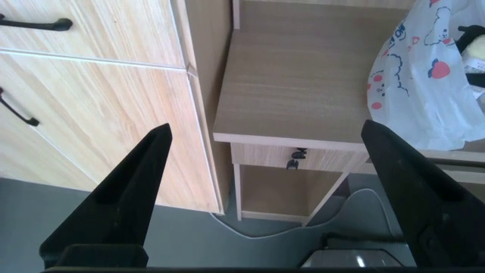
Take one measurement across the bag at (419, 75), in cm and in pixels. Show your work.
True size ≈ 16.4 cm
Endpoints: (370, 75), (464, 75)
Size in the image = 464 - 370 = 94 px
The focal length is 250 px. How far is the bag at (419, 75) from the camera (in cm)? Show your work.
Distance = focal length * true size / size in the image = 250 * 16.4 / 94 = 43.6 cm
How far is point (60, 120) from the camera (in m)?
0.589
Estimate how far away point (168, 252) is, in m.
1.034
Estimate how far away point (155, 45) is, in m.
0.372
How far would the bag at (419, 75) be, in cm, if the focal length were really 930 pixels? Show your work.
Distance = focal length * true size / size in the image = 930 * 16.4 / 94 = 162.3 cm
